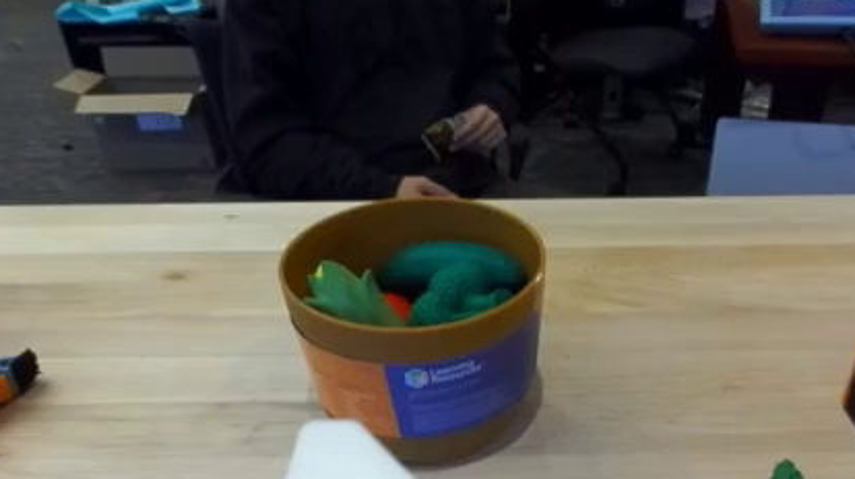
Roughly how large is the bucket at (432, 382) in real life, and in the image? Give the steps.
Real size ≈ 11.9 cm
Opposite edges: (298, 331), (537, 331)
Size in pixels = 537 - 298 = 239 px
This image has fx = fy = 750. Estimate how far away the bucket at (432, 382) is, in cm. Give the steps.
Depth = focal length * real size / size in pixels = 750 * 11.9 / 239 = 37.3 cm
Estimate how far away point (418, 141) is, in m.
1.324
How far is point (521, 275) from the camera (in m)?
0.421
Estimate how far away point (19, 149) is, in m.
2.985
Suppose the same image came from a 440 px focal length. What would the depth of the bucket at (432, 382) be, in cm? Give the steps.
Depth = focal length * real size / size in pixels = 440 * 11.9 / 239 = 21.9 cm
